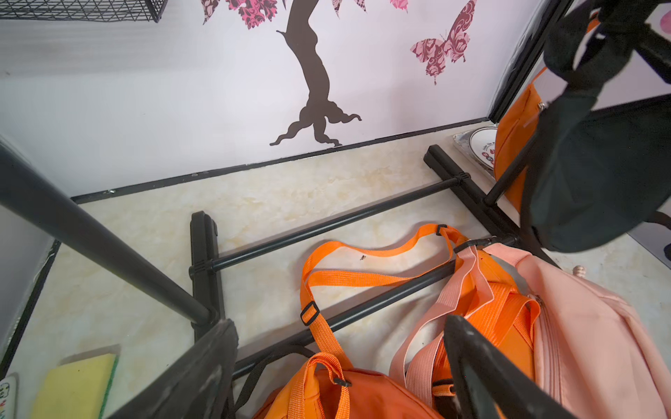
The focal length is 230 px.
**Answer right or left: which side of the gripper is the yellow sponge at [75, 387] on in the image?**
Left

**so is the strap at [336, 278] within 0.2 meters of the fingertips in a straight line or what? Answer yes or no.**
No

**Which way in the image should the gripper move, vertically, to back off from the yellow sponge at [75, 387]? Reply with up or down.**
Up

